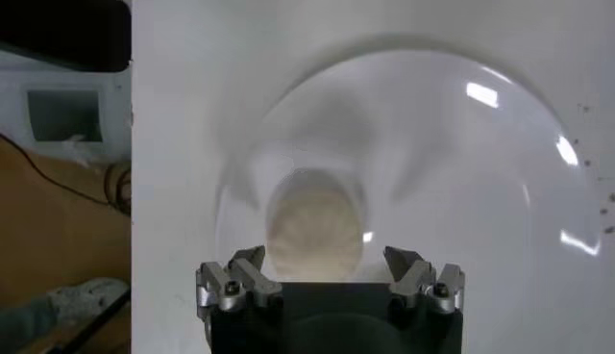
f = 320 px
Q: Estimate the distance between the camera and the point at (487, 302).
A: 27.5 cm.
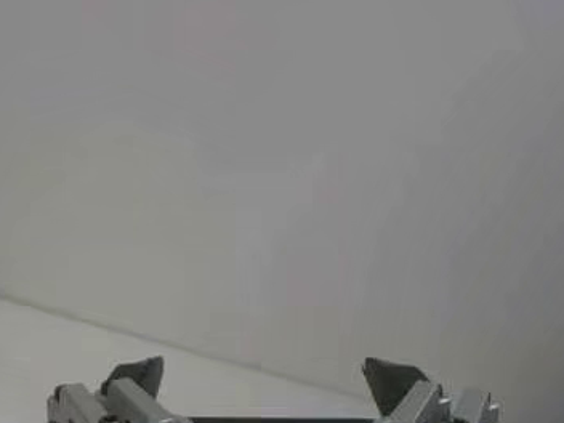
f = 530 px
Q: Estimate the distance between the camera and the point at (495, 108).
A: 52.3 cm.
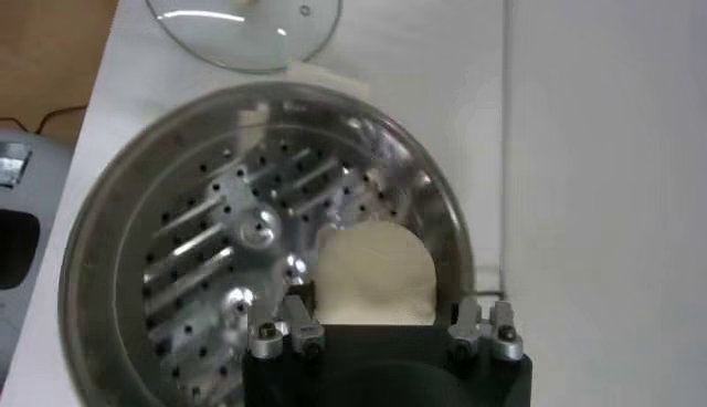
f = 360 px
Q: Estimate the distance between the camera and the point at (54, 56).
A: 104.1 cm.
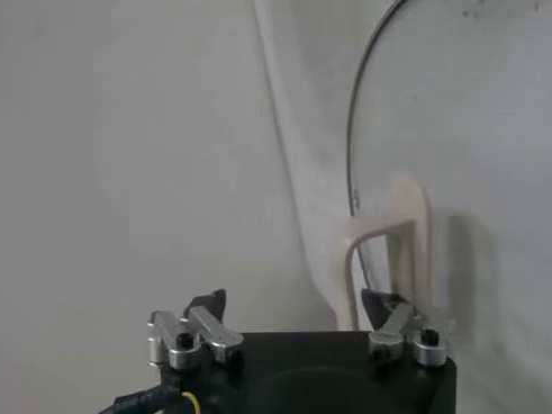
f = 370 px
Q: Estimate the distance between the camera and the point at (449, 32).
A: 17.0 cm.
